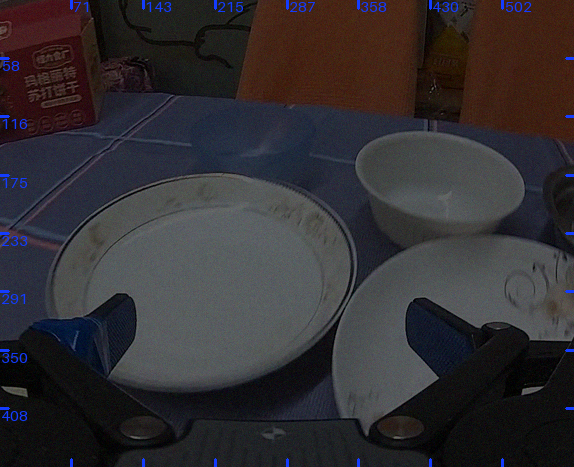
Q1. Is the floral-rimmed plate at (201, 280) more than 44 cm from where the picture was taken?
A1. nope

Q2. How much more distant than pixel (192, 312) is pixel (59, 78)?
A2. 17 cm

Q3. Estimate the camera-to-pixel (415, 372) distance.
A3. 21 cm

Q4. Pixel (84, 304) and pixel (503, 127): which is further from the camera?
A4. pixel (503, 127)

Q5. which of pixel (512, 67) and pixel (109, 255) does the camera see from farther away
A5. pixel (512, 67)

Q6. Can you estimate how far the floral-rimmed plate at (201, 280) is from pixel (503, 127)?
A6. 75 cm

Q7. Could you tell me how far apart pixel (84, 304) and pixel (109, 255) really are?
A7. 4 cm

